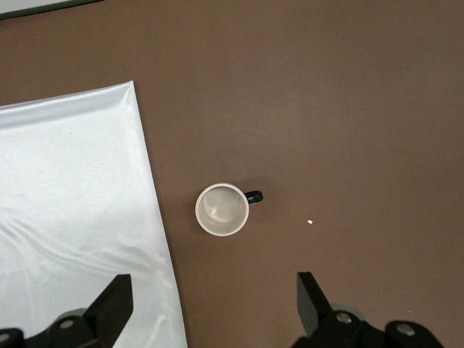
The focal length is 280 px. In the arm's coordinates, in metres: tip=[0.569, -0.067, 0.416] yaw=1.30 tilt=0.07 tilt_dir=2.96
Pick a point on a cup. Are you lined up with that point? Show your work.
Cup: at (222, 206)
Spot straight below the gripper: (228, 194)
Offset right in the picture ≈ -0.011 m
Offset up in the picture ≈ -0.024 m
Picture right, in the arm's axes = (cos(yaw), sin(yaw)) = (cos(1.30), sin(1.30)) = (0.267, 0.964)
Picture up, in the arm's axes = (-sin(yaw), cos(yaw)) = (-0.964, 0.267)
Move = offset right × picture right + offset up × picture up = -0.011 × (0.267, 0.964) + (-0.024) × (-0.964, 0.267) = (0.020, -0.017) m
Target = tip + move = (0.569, -0.067) + (0.020, -0.017) = (0.589, -0.084) m
Length of the move = √(0.020² + (-0.017)²) = 0.026 m
Lined up (within 0.02 m)? 0.026 ≥ 0.02, so no
